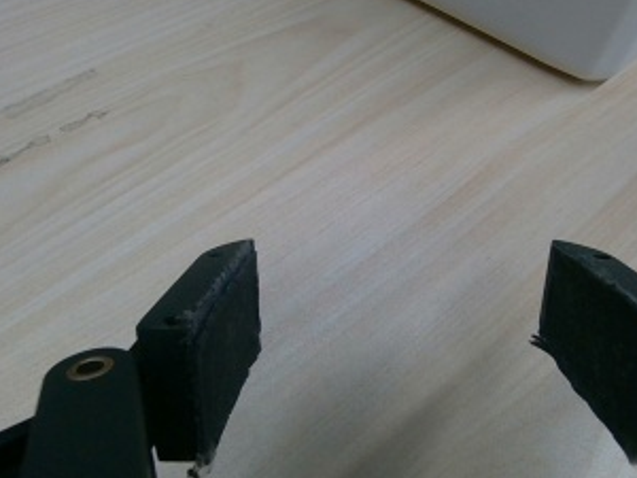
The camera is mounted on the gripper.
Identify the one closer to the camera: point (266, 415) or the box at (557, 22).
Point (266, 415).
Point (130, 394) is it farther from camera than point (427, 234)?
No.
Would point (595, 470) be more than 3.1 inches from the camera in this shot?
Yes.
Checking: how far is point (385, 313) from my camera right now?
5.5 inches.
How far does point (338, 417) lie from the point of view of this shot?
4.9 inches.
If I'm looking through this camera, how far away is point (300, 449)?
4.8 inches.
